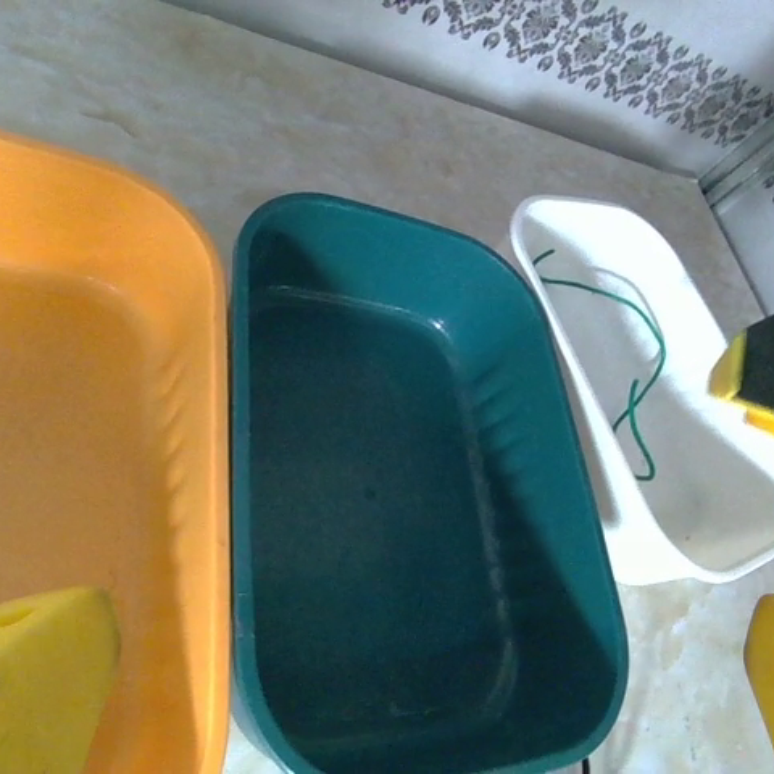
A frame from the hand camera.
Q: Is 0.1 metres more than the distance from the fingertips to the teal bin seen at (x=405, y=484)? Return a boolean.
A: false
Q: how far is the orange bin seen at (x=66, y=403) off the gripper centerline, left or right?
A: About 0.146 metres left.
Q: I need the distance from the fingertips to the white bin seen at (x=695, y=516).
A: Around 0.383 metres, I'd say.
